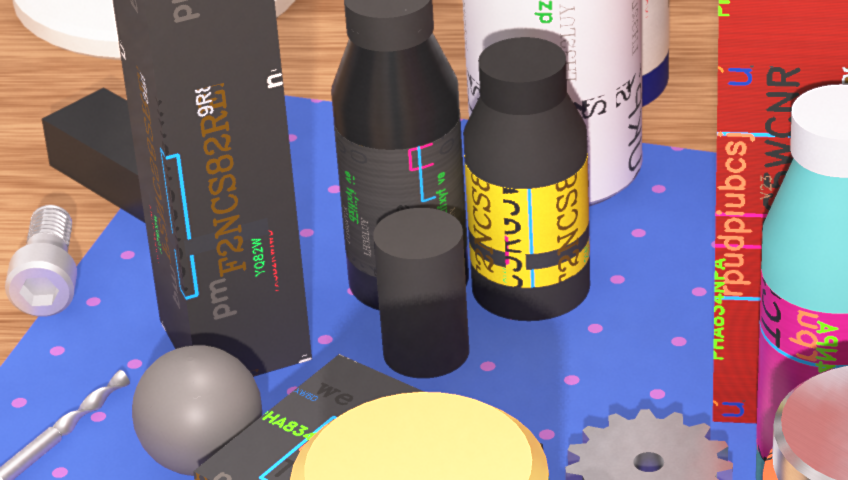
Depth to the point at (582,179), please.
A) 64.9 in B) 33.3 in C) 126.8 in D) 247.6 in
B
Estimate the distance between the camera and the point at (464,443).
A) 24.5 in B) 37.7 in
A
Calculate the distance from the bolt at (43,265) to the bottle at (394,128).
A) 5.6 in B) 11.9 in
A
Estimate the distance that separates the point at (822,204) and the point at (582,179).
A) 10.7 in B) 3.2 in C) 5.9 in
C
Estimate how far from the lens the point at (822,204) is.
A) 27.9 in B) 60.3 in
A
